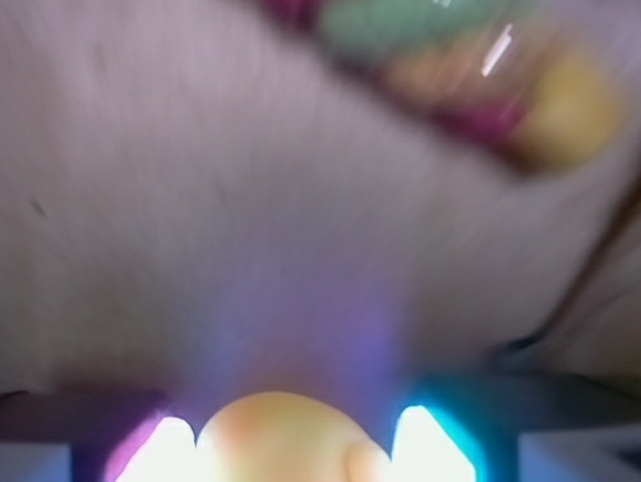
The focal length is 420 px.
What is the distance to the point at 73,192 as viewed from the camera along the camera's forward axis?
6.1 cm

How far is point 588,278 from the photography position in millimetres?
68

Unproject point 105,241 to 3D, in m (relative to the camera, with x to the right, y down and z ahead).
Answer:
(-0.034, 0.000, 0.063)

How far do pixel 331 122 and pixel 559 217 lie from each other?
0.038m

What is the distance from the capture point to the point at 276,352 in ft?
0.228

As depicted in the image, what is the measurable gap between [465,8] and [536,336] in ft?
0.165

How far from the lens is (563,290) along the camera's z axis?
0.225 feet

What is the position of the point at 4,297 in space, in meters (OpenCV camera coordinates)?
(-0.052, 0.009, 0.063)

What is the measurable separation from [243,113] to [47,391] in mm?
58

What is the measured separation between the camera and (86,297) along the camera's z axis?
0.211 ft

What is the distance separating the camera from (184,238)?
0.210ft

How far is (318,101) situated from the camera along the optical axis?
0.202ft

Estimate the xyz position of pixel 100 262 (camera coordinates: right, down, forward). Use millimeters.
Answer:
(-35, 3, 64)

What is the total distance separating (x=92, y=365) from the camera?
67 mm

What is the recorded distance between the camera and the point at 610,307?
0.069 m

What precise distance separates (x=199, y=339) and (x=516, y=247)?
0.173 feet

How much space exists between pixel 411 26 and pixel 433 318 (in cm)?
4.3
